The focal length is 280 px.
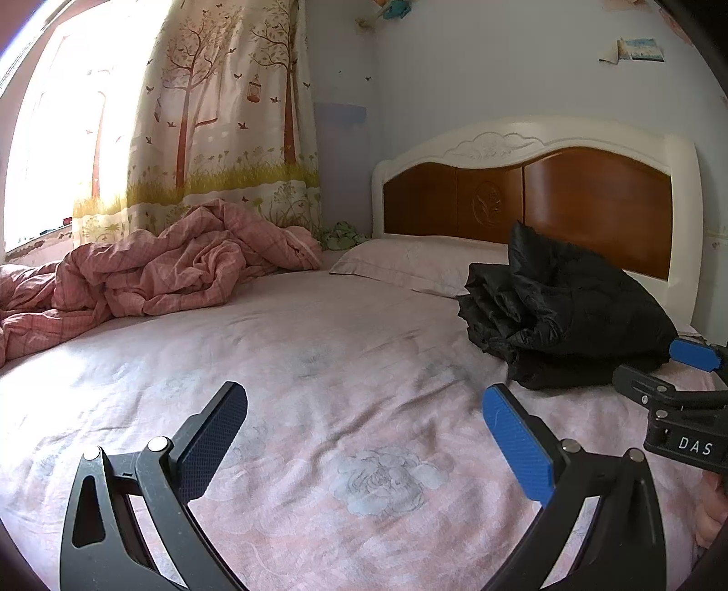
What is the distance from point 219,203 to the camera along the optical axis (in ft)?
2.657

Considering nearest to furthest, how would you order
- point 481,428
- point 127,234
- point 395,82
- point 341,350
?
point 481,428, point 341,350, point 127,234, point 395,82

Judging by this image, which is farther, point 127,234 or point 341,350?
point 127,234

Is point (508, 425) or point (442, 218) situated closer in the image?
point (508, 425)

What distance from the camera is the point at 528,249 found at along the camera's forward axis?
0.846 ft

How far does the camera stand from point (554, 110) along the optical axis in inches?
21.59

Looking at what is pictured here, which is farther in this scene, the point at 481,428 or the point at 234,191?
the point at 234,191

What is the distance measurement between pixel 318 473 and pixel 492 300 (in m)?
0.255

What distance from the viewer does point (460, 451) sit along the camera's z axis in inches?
7.35

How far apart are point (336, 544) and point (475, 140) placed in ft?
3.606

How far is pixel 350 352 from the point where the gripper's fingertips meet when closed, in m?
0.242

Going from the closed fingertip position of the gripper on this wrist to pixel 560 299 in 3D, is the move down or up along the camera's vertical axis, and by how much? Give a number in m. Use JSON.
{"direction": "up", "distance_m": 0.039}

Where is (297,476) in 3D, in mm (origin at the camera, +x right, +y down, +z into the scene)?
(-47, 125, 172)

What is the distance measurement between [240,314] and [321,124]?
1121mm

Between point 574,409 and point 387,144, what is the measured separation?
1451 mm

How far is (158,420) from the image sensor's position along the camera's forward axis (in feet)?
0.735

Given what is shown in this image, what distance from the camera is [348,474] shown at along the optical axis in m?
0.172

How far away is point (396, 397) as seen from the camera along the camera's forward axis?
262 millimetres

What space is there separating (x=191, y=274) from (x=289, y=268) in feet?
1.167

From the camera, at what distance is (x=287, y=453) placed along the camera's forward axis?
19.6cm

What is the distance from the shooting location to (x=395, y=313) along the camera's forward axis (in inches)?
19.68

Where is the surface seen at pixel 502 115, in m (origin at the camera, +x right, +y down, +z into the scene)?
(0.489, -0.658, 0.719)

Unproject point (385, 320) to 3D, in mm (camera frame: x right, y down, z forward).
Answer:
(41, 28, 469)

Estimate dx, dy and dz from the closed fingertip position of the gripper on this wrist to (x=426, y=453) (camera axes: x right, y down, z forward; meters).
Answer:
(0.050, 0.080, 0.058)

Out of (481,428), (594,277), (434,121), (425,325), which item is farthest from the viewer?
(434,121)

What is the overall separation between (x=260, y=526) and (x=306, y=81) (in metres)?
1.495

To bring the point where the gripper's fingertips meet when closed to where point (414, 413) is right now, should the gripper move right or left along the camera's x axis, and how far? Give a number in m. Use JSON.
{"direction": "right", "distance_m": 0.048}
